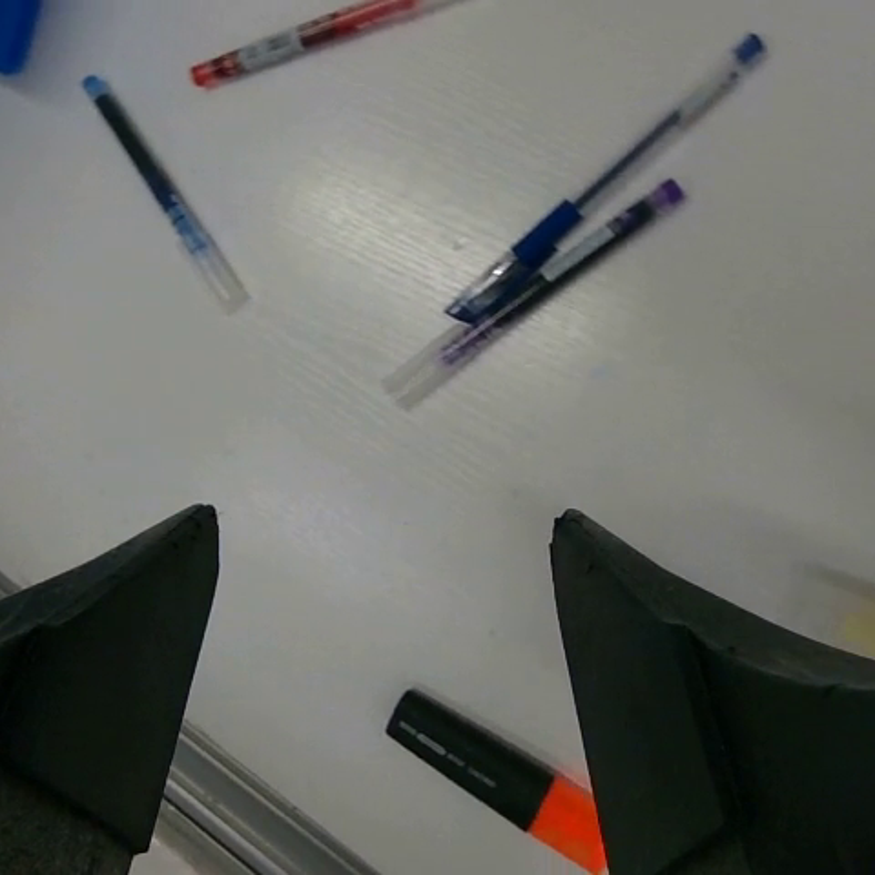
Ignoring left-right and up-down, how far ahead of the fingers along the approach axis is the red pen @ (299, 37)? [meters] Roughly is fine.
0.25 m
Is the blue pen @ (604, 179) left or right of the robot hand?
right
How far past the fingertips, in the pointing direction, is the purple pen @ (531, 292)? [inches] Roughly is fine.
6 in
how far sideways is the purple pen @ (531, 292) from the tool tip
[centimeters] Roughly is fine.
right by 5 cm
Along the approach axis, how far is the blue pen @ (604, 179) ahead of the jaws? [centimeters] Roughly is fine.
17 cm
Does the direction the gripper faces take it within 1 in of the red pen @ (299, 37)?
no
